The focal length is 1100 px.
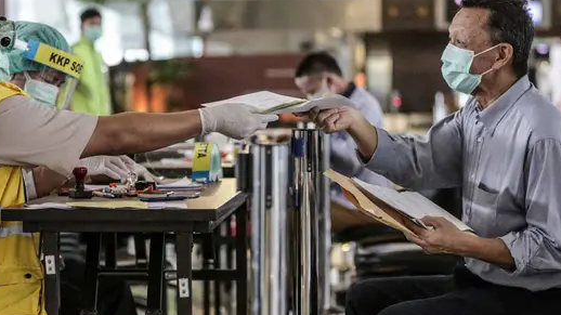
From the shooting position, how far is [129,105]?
12.9 metres

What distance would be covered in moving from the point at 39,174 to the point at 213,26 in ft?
37.1

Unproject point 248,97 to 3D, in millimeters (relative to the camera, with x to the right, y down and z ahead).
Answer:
(-76, -141, 2604)

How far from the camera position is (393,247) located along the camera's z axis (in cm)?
436

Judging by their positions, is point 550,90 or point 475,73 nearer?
point 475,73

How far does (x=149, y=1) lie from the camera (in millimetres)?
15407

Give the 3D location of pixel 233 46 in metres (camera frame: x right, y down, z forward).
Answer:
(-0.60, -1.41, 13.90)

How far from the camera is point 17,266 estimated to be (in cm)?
229

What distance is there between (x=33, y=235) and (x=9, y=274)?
110 mm

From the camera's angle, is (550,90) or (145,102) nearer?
(550,90)

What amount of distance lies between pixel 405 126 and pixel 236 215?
8837mm

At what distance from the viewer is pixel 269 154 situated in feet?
8.40

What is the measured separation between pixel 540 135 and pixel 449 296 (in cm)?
44

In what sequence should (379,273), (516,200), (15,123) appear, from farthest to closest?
(379,273)
(516,200)
(15,123)

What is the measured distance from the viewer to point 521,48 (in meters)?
2.79

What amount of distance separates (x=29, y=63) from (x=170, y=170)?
64 cm

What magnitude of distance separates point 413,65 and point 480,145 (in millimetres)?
11106

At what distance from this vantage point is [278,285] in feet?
8.44

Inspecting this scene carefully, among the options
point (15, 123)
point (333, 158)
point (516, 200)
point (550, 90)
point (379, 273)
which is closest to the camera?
point (15, 123)

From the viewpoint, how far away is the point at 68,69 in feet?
10.7

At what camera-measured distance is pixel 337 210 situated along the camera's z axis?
5.11 metres

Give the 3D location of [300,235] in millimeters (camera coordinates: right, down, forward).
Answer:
(46, 180, 2540)
